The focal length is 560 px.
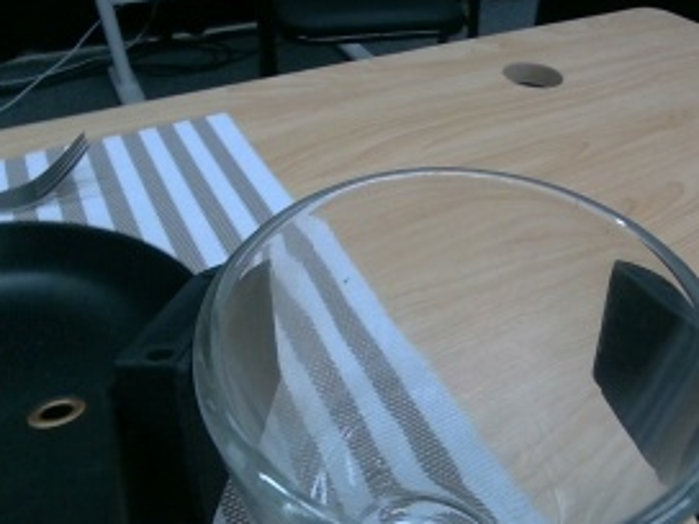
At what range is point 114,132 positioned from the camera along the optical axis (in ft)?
1.254

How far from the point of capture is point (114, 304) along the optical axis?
250 mm

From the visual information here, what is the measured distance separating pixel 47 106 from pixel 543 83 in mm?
1652

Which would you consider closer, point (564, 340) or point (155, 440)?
point (155, 440)

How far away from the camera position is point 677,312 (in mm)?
81

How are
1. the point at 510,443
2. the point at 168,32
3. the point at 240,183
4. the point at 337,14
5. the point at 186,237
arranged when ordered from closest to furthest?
the point at 510,443
the point at 186,237
the point at 240,183
the point at 337,14
the point at 168,32

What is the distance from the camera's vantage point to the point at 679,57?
0.480 metres

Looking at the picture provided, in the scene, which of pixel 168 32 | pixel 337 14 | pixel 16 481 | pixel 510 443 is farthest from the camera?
pixel 168 32

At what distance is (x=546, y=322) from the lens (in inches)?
4.26

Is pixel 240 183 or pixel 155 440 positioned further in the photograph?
pixel 240 183

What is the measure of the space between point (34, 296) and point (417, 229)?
0.214 meters

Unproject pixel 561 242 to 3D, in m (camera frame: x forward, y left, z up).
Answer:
(0.098, -0.038, 0.003)

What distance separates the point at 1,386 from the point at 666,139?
41.2 centimetres

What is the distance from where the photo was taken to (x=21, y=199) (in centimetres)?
32.0

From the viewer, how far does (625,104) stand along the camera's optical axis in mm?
415

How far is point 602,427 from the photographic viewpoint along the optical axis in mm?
95

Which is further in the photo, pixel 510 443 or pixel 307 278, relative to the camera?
pixel 510 443

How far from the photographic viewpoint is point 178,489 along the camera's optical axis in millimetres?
74

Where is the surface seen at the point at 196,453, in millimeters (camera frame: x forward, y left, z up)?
(74, 20, -25)

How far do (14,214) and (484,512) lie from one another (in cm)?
29.4

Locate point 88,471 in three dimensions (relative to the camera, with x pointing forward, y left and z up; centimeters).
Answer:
(5.8, 2.7, -2.2)

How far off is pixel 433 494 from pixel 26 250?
0.710ft

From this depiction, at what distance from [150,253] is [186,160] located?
120mm
